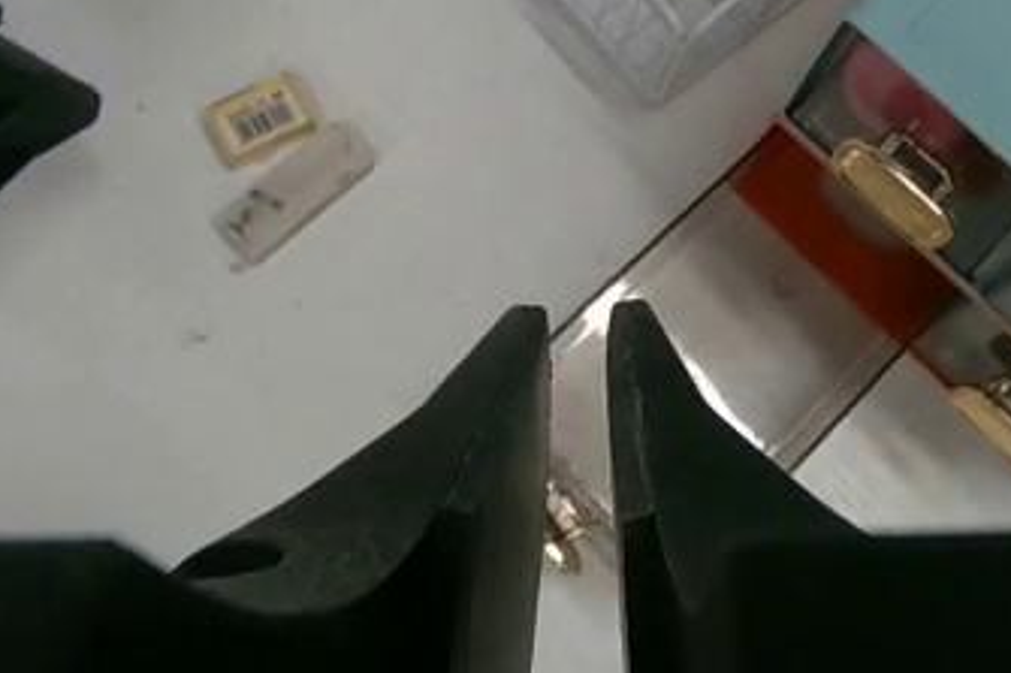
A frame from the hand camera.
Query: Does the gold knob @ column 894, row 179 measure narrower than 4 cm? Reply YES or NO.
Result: YES
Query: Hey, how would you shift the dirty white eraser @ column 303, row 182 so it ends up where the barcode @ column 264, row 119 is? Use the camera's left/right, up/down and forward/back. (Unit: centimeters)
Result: left by 1.5 cm, up by 2.2 cm, forward by 0.4 cm
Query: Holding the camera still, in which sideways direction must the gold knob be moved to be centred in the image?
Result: left
